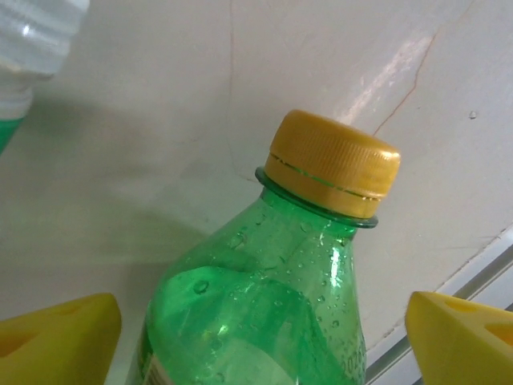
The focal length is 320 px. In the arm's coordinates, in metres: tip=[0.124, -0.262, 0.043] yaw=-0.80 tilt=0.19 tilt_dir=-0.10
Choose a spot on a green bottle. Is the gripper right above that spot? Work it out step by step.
Green bottle: pixel (255, 308)
Where the gripper would land: (251, 261)
Offset right in the image ≈ -0.004 m
Offset up in the image ≈ 0.017 m, after correcting for the viewing angle (in raw pixels, the point is below the landing spot)
Image right, in the arm's axes = (cos(yaw), sin(yaw)) = (cos(-0.80), sin(-0.80)) = (0.697, -0.717)
Image up, in the arm's axes = (-sin(yaw), cos(yaw)) = (0.717, 0.697)
Move = offset right × image right + offset up × image up = -0.004 × (0.697, -0.717) + 0.017 × (0.717, 0.697) = (0.009, 0.015) m
Goal = tip + move = (0.124, -0.262) + (0.009, 0.015) = (0.133, -0.247) m
Distance to move = √(0.009² + 0.015²) = 0.017 m
Lined up (within 0.02 m)? 0.017 < 0.02, so yes
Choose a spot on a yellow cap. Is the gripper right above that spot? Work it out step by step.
Yellow cap: pixel (332, 164)
Where the gripper would land: (251, 261)
Offset right in the image ≈ 0.013 m
Offset up in the image ≈ 0.047 m
Image right, in the arm's axes = (cos(yaw), sin(yaw)) = (cos(-0.80), sin(-0.80)) = (0.697, -0.717)
Image up, in the arm's axes = (-sin(yaw), cos(yaw)) = (0.717, 0.697)
Move = offset right × image right + offset up × image up = 0.013 × (0.697, -0.717) + 0.047 × (0.717, 0.697) = (0.043, 0.023) m
Goal = tip + move = (0.124, -0.262) + (0.043, 0.023) = (0.167, -0.239) m
Distance to move = √(0.043² + 0.023²) = 0.049 m
Lined up (within 0.02 m)? 0.049 ≥ 0.02, so no
